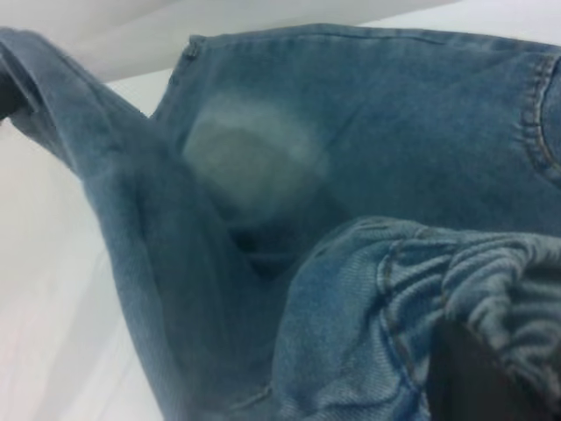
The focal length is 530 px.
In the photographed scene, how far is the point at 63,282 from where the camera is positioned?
0.60m

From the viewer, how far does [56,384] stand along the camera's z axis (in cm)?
53.9

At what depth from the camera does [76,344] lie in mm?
538

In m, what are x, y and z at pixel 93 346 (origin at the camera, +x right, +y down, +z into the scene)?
(-0.177, 0.127, 0.519)

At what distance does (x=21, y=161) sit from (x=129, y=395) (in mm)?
465

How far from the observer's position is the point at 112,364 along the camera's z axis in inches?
19.30

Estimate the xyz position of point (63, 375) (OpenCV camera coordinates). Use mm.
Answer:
(-212, 160, 535)

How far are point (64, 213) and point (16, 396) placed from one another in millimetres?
211

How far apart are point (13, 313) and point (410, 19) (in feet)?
1.80

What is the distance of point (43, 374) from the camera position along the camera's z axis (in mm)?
561

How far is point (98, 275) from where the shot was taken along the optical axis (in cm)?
55.7

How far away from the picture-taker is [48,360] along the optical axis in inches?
22.10

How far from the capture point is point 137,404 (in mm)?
451

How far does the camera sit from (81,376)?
20.28 inches

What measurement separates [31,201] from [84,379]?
0.31m

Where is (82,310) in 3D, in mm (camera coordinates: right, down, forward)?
(-199, 98, 553)
